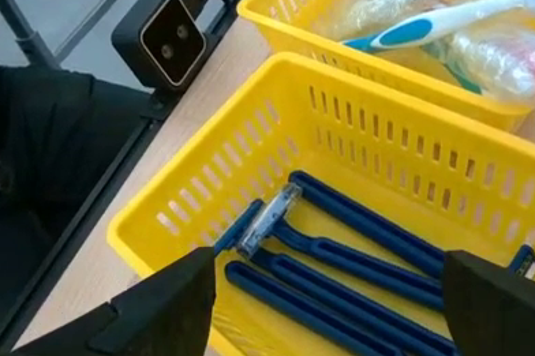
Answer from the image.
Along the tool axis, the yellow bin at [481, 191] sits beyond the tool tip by 6 cm.
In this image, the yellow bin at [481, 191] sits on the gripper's right.
